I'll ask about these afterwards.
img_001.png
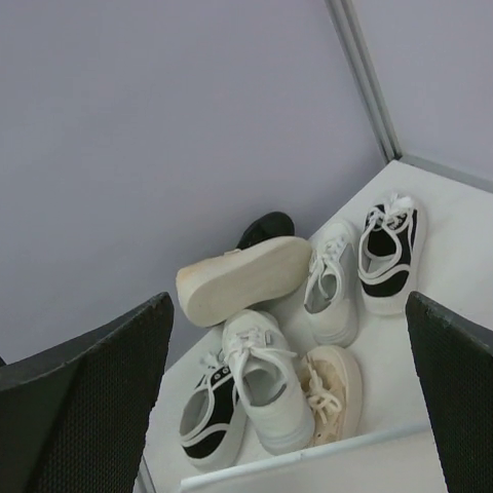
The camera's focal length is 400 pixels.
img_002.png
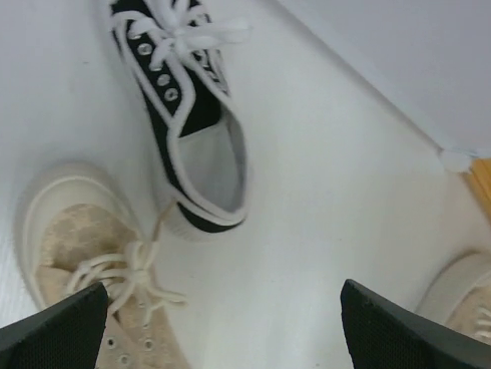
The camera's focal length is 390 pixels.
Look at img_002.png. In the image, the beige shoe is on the left.
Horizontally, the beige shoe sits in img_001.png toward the right.
